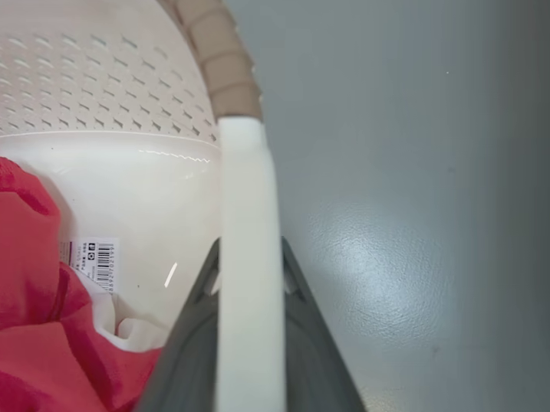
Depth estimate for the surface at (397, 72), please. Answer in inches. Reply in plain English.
The estimated depth of the surface at (397, 72) from the camera is 8.7in.
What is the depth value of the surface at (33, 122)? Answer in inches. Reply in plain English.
The estimated depth of the surface at (33, 122) from the camera is 7.8in.
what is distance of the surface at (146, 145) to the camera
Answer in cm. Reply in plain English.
From where the picture was taken, the surface at (146, 145) is about 21.1cm away.
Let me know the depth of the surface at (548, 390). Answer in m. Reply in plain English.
The distance from the camera to the surface at (548, 390) is 0.199m.
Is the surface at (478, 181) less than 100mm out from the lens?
No.
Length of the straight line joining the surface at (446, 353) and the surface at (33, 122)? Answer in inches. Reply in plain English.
The surface at (446, 353) and the surface at (33, 122) sit about 10.1in from each other.
